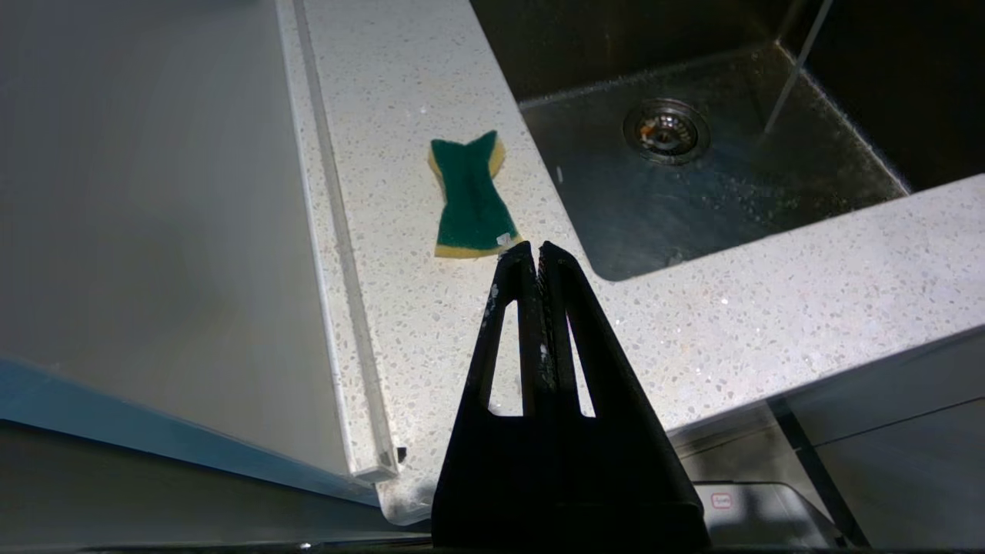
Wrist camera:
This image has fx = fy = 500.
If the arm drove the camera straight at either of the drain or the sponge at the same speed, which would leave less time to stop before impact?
the sponge
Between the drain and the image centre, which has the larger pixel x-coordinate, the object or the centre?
the object
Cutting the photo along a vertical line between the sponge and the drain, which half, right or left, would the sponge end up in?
left
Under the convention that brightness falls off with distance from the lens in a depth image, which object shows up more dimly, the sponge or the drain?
the drain
